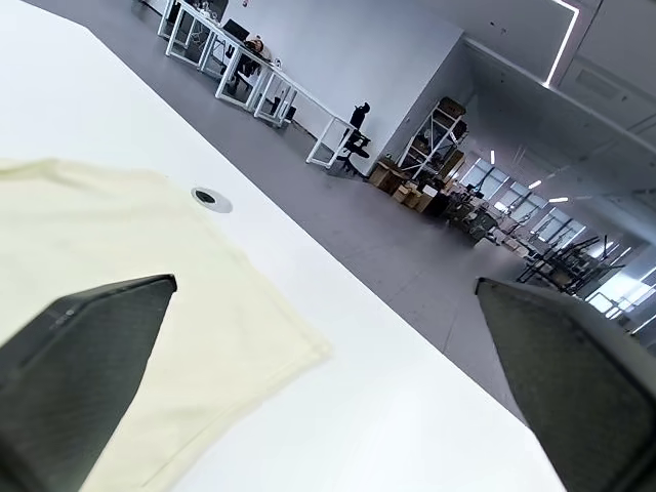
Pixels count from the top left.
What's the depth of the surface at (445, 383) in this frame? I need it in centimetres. 40.7
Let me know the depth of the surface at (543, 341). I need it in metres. 0.066
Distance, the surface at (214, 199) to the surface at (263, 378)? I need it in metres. 0.292
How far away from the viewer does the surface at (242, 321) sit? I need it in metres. 0.299
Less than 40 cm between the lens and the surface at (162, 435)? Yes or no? yes
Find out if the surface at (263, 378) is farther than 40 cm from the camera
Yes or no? no
